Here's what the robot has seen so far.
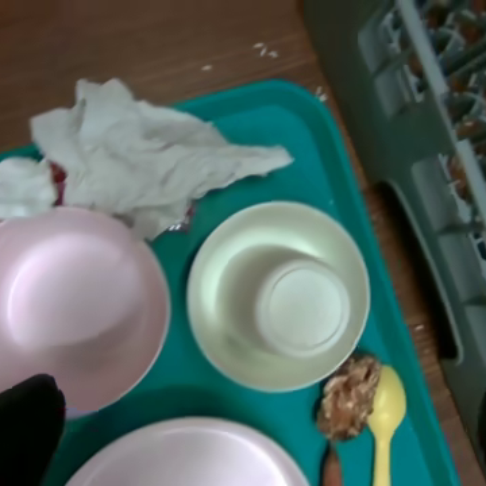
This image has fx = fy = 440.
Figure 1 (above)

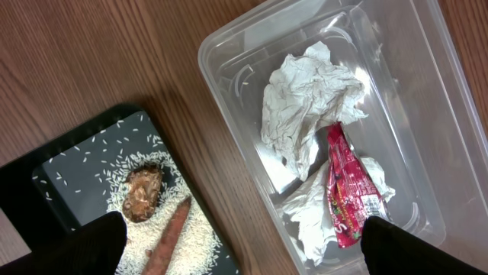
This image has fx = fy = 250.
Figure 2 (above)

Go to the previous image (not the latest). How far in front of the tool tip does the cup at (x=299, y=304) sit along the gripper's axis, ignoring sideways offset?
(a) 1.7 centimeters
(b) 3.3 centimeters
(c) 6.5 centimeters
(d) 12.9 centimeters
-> (d) 12.9 centimeters
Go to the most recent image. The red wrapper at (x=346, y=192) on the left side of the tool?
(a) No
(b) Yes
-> (a) No
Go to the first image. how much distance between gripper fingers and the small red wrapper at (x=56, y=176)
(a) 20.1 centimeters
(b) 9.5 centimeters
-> (a) 20.1 centimeters
